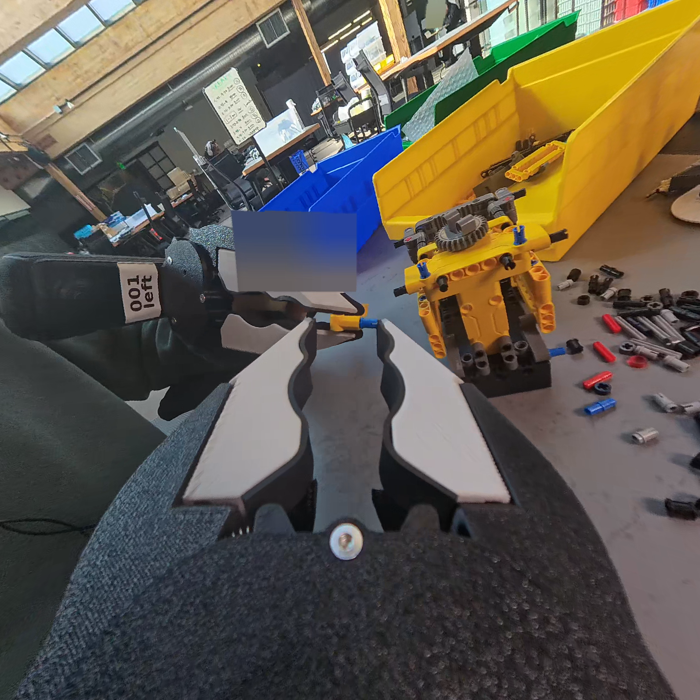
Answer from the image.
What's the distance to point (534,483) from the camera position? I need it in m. It's 0.065 metres away.
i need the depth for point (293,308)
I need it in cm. 22.2 centimetres.
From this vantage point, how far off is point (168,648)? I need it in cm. That's 4.0 centimetres.
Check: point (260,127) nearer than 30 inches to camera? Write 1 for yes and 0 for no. 0
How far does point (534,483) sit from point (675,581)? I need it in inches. approx 4.7 inches
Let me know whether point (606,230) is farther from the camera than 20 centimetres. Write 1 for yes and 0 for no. 1
